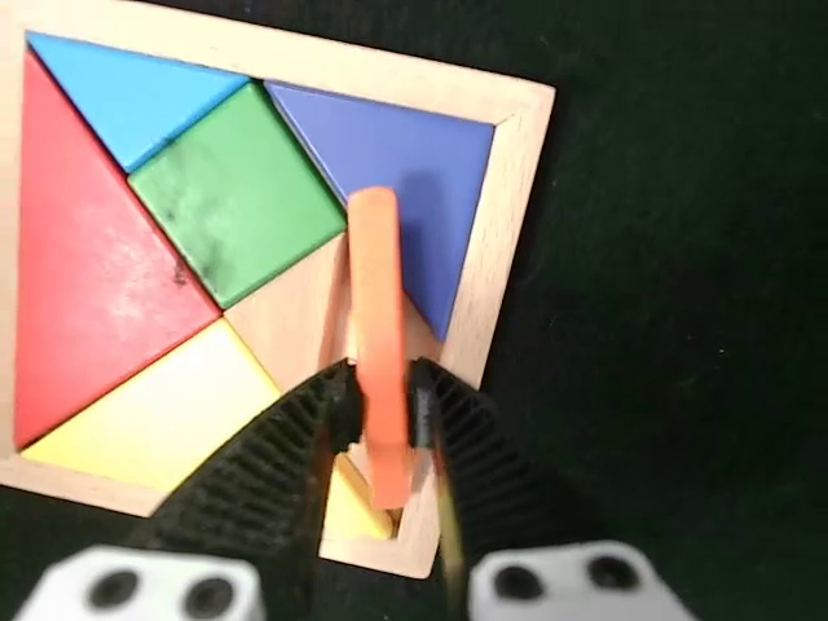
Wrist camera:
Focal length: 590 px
Q1. Can you see whether the dark blue triangle at (x=400, y=149) or the yellow triangle at (x=167, y=408) is farther from the camera?
A1. The yellow triangle

Q2. Estimate the real-world distance between the square wooden tray at (x=519, y=207) and the yellow triangle at (x=167, y=408).
A2. 10.0 cm

Q3. Range to the light blue triangle at (x=131, y=91)?
A3. 12.9 cm

Q4. Along the viewing direction, how far away is the square wooden tray at (x=519, y=207)?
A4. 12.9 cm

